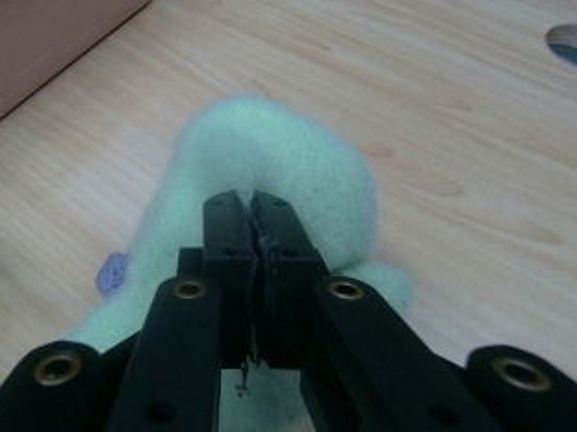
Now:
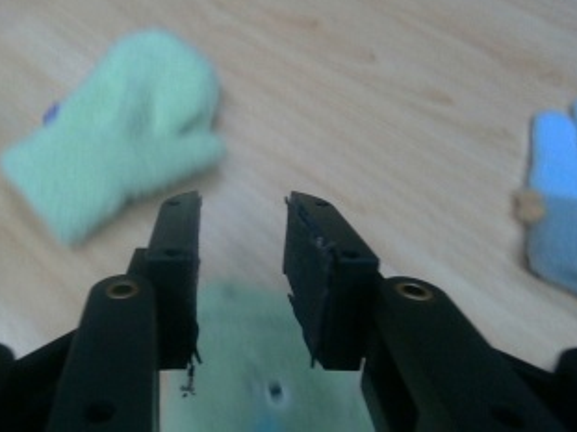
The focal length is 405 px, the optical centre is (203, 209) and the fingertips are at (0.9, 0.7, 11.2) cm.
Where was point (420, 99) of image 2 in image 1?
[524, 239]
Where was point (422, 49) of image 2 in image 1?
[511, 173]
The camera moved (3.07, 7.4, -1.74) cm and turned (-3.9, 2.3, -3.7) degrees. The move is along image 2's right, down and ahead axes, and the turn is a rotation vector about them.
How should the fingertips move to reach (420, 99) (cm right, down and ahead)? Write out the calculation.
In image 1: (524, 239)
Lens distortion: small
With the camera's turn undone = (524, 239) rotated by (3.9, -2.3, 3.7) degrees = (495, 230)
Parallax in y = 230 - 99 = 131 px
Pixels from centre = 230 - 209 = 21 px
Depth = (focal length × move down - pixels from centre × move ahead) / parallax = (405 × 7.4 - 21 × (-1.74)) / 131 = (2997 - (-36.54)) / 131 = 3033.54 / 131 = 23.2 cm
Right of the camera = (x - centre x) × depth / focal length = (420 - 203) × 23.2 / 405 = 12.4 cm
Down from the camera = (y - centre y) × depth / focal length = (99 - 209) × 23.2 / 405 = -6.3 cm
From the fingertips = (right, down, depth) - fingertips = (12.4, -6.3, 23.2) - (0.9, 0.7, 11.2) = (11.5, -7.0, 12.0) cm
Between the fingers? no
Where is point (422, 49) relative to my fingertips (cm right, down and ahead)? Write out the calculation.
In image 1: (511, 173)
Lens distortion: small
With the camera's turn undone = (511, 173) rotated by (3.9, -2.3, 3.7) degrees = (490, 166)
Parallax in y = 166 - 49 = 117 px
Pixels from centre = 166 - 209 = -43 px
Depth = (focal length × move down - pixels from centre × move ahead) / parallax = (405 × 7.4 - (-43) × (-1.74)) / 117 = (2997 - 74.82) / 117 = 2922.18 / 117 = 25.0 cm
Right of the camera ≈ 13.7 cm
Down from the camera ≈ -10.0 cm
From the fingertips = (right, down, depth) - fingertips = (13.7, -10.0, 25.0) - (0.9, 0.7, 11.2) = (12.8, -10.7, 13.8) cm
Between the fingers? no
